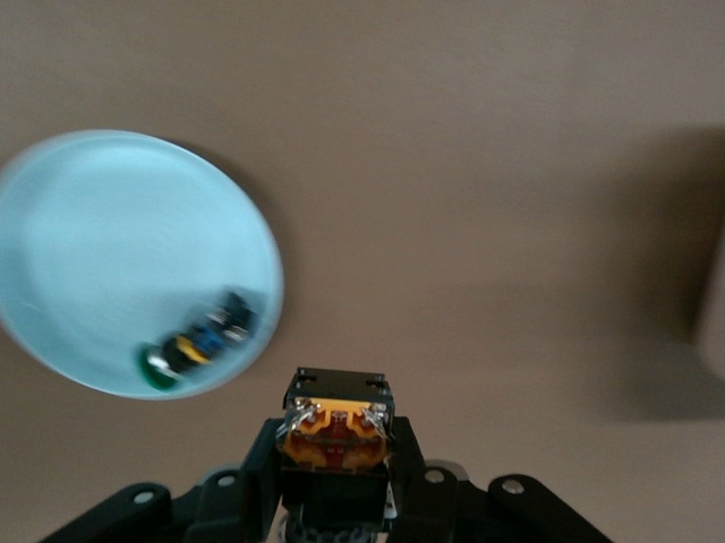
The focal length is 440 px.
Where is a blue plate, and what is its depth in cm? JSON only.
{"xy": [127, 234], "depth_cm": 29.4}
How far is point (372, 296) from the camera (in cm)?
32.8
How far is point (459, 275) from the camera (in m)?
0.329
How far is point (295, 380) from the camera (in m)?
0.149
